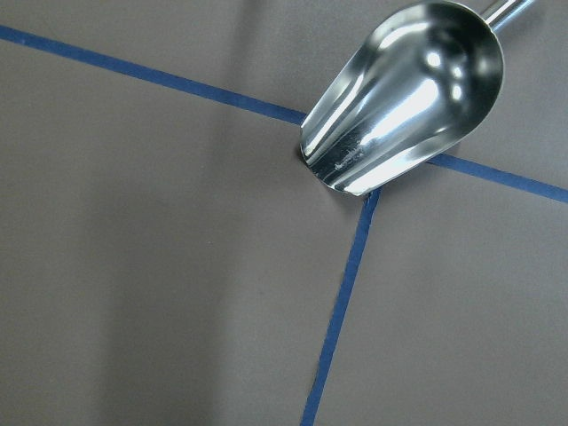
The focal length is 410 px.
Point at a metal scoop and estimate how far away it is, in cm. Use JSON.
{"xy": [419, 86], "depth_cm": 30.0}
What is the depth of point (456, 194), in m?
0.326
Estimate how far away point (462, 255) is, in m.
0.328
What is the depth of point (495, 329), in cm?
33.2
